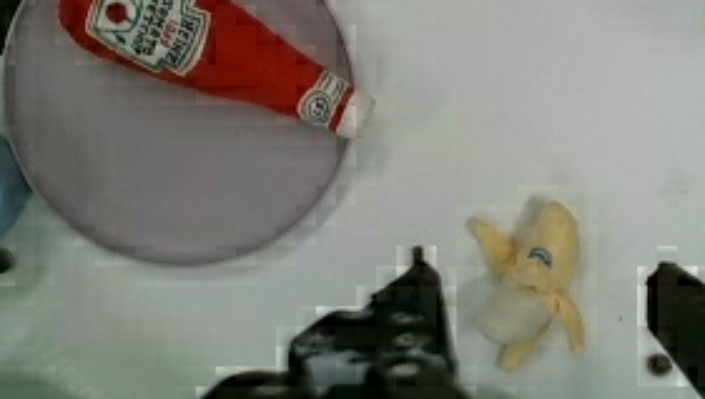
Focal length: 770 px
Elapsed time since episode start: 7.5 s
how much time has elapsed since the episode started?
7.5 s
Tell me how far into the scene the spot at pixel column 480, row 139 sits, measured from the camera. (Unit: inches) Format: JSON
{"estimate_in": 23}
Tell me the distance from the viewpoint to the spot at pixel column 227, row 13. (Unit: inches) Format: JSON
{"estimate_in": 20}
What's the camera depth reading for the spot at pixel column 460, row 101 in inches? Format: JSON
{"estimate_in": 23}
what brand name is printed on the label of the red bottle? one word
Heinz
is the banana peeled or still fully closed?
partly peeled
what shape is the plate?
The plate is round.
